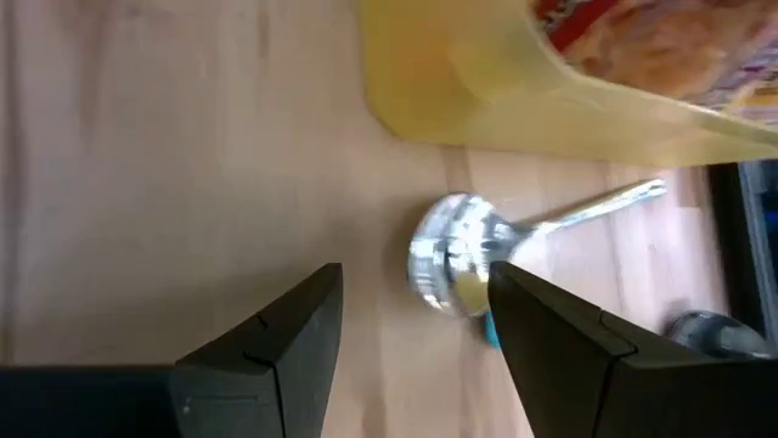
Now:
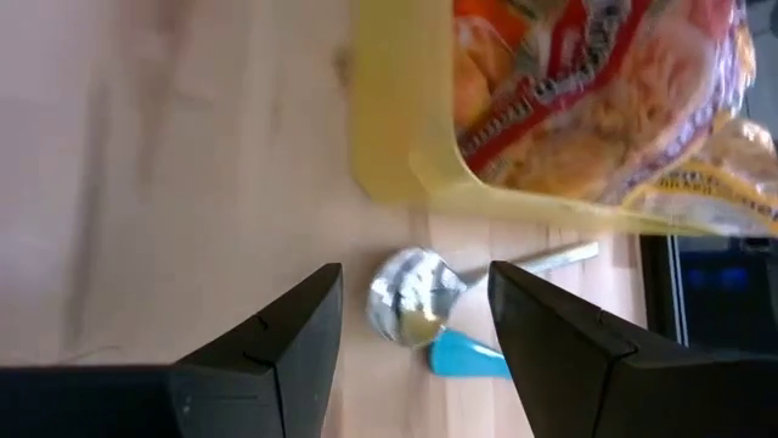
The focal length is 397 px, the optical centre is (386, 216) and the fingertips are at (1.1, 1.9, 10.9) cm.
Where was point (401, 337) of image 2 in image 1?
[454, 304]
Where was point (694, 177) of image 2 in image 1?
out of view
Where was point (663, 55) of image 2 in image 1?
out of view
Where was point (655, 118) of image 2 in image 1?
out of view
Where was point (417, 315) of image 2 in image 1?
[470, 276]
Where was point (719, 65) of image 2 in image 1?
out of view
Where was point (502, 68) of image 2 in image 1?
out of view
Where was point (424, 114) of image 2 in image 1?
out of view
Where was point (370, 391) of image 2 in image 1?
[419, 371]
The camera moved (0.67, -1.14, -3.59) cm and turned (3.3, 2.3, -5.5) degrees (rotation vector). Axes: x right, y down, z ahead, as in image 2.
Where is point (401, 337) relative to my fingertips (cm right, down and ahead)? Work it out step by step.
Same point in image 1: (454, 304)
Lens distortion: small
Corrected for the turn = (454, 304) rotated by (-3.3, -2.3, 5.5) degrees = (429, 333)
Shift in x = 429 - 401 = 28 px
Pixels from centre = 429 - 386 = 43 px
Depth = (focal length * move right - pixels from centre * move ahead) / shift = (397 * 0.67 - 43 * (-3.59)) / 28 = (265.99 - (-154.37)) / 28 = 420.36 / 28 = 15.0 cm
Right of the camera = (x - centre x) * depth / focal length = (401 - 386) * 15.0 / 397 = 0.6 cm
Down from the camera = (y - centre y) * depth / focal length = (337 - 216) * 15.0 / 397 = 4.6 cm
Offset = (right, down, depth) - fingertips = (0.6, 4.6, 15.0) - (1.1, 1.9, 10.9) = (-0.5, 2.7, 4.1) cm
Would closing now pinch that exact spot? no
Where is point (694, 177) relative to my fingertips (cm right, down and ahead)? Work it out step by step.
Same point in image 1: out of view, so can't triangulate
Depth ≈ 20.2 cm
Right of the camera ≈ 15.9 cm
Down from the camera ≈ -2.0 cm
Offset = (right, down, depth) - fingertips = (15.9, -2.0, 20.2) - (1.1, 1.9, 10.9) = (14.8, -3.9, 9.3) cm
Would closing now pinch that exact spot? no
